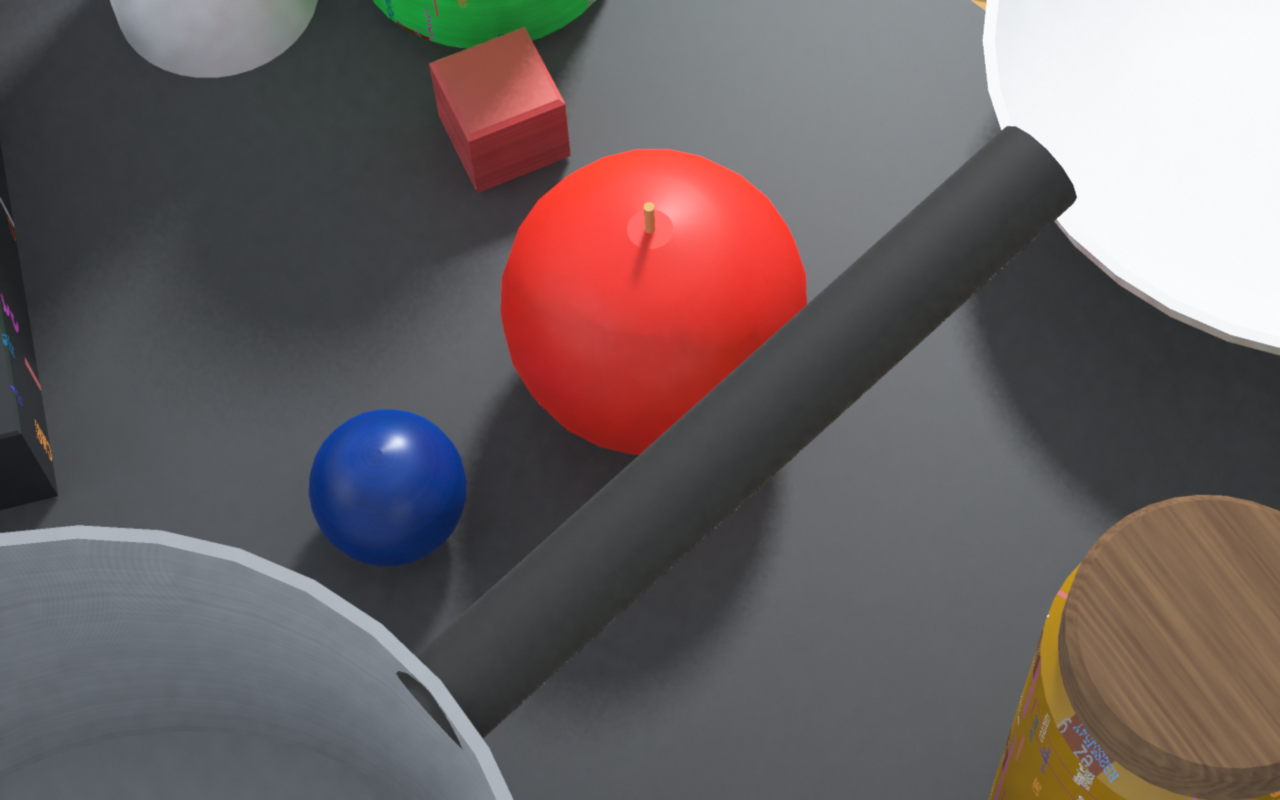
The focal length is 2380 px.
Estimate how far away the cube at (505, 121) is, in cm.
64.8
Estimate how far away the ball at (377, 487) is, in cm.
59.1
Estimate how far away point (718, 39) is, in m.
0.69
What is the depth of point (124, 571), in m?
0.51
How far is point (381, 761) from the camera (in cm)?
56.4
